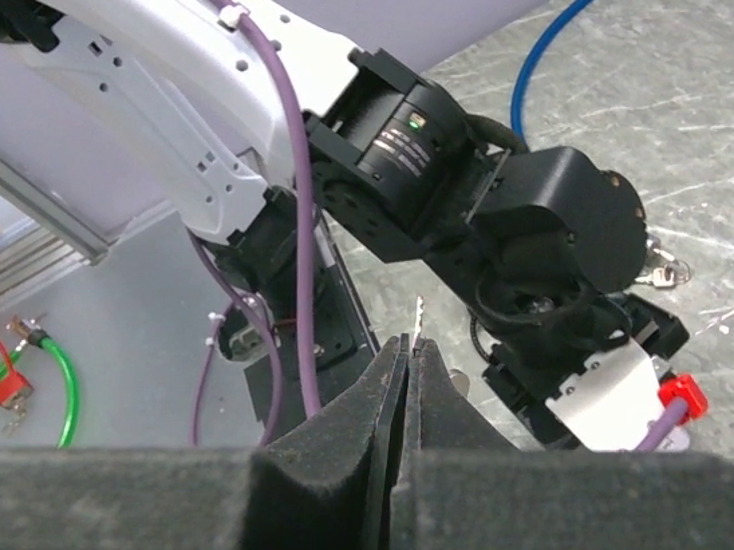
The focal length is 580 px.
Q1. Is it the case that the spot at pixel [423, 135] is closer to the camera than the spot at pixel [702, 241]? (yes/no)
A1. Yes.

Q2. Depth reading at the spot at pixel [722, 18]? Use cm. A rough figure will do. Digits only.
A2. 61

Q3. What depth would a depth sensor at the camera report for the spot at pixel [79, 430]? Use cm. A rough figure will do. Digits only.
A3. 65

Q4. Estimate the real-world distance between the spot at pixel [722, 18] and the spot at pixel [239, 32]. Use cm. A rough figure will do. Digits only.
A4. 60

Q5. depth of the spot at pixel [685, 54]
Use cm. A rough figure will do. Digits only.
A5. 60

